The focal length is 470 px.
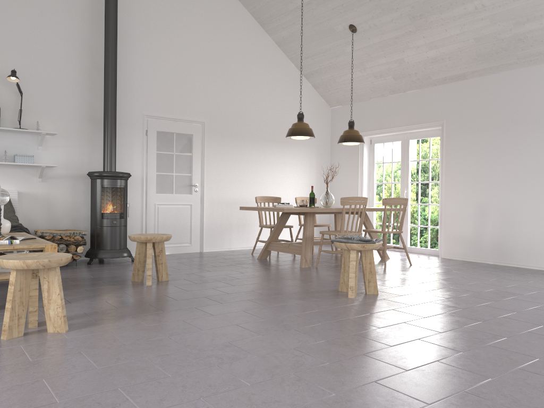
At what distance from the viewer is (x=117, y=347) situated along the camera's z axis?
268 cm

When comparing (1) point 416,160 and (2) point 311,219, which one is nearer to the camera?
(2) point 311,219

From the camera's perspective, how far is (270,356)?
8.41 ft

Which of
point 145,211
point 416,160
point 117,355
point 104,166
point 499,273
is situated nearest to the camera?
point 117,355

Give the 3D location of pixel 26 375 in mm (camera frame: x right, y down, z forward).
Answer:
(-1173, 818, 2250)

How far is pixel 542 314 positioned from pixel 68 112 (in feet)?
19.2

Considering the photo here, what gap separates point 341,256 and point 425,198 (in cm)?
229

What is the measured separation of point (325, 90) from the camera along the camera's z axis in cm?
872

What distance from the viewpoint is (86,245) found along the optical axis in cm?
643

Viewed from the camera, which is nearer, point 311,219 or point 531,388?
point 531,388

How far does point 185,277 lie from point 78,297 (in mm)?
1317

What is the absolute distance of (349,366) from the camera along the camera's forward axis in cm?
243

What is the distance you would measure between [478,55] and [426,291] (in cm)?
369

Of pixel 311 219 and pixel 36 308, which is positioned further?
pixel 311 219

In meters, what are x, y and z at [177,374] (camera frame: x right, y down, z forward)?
(-0.46, 0.83, 2.29)

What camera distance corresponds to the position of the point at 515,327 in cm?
323

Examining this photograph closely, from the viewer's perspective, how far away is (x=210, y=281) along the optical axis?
487 cm

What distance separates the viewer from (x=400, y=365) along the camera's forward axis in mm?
2452

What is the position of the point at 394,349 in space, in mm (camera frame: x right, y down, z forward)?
(708, 839, 2712)

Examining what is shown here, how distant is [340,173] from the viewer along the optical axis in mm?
8903

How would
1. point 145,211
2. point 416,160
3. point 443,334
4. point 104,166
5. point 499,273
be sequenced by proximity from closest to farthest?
point 443,334 < point 499,273 < point 104,166 < point 145,211 < point 416,160

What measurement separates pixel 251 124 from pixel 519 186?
13.8ft

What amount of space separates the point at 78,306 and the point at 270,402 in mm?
2247
